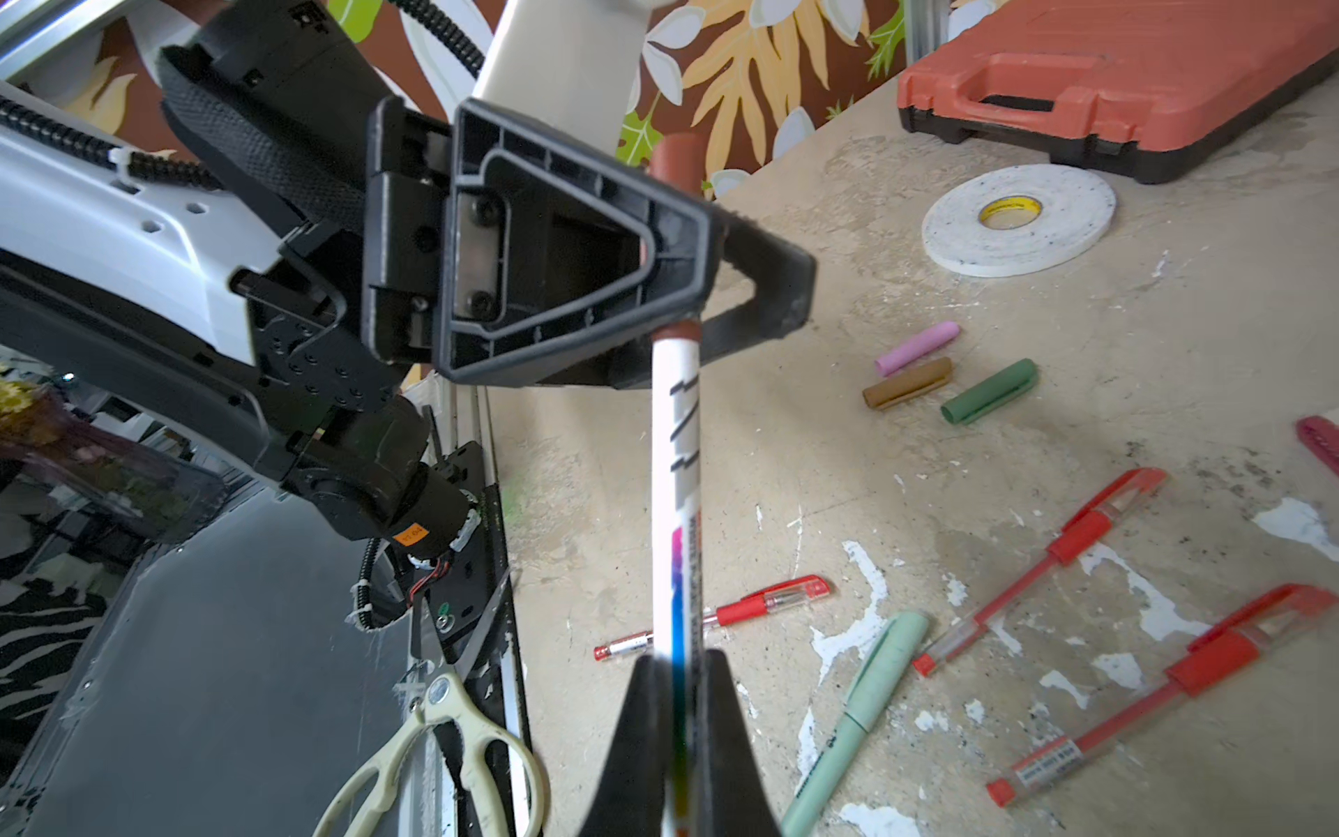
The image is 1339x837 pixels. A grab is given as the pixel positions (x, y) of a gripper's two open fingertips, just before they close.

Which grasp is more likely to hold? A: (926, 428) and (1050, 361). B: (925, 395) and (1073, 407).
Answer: A

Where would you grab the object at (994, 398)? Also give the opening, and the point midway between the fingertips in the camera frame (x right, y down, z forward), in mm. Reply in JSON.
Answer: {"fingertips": [[926, 435], [1051, 357]], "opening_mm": 87, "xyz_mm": [198, -11, 291]}

